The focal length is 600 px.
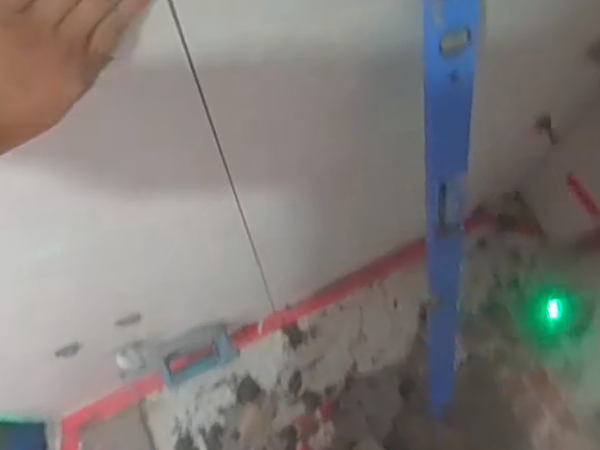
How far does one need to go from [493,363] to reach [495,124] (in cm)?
62.4

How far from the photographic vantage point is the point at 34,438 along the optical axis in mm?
1487

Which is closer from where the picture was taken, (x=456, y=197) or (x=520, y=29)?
(x=456, y=197)

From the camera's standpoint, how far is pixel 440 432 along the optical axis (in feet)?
4.904

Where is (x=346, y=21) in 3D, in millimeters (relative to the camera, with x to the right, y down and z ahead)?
(42, -182, 524)

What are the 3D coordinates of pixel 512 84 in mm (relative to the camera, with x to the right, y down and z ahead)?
(504, -336, 1392)

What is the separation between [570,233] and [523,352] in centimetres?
33.0

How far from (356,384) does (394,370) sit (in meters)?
0.148

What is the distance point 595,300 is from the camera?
1.594 metres

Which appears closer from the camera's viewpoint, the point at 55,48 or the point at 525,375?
the point at 55,48

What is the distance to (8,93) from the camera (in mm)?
360

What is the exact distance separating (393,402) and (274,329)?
0.345m

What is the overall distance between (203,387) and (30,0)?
129.5 centimetres

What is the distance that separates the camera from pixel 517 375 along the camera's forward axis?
1566 mm

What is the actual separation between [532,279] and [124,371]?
1.012m

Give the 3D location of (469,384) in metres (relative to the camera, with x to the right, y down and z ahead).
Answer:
(0.457, 0.422, 1.641)

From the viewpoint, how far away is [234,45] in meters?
0.493

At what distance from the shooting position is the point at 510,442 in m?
1.519

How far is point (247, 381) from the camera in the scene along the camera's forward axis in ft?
5.027

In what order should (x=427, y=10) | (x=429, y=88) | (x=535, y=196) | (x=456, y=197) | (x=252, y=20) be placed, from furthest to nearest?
1. (x=535, y=196)
2. (x=456, y=197)
3. (x=429, y=88)
4. (x=427, y=10)
5. (x=252, y=20)

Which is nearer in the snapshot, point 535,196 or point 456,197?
point 456,197

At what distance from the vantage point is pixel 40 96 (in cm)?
37.7

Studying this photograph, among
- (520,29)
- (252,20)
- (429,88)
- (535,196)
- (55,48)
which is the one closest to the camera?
(55,48)
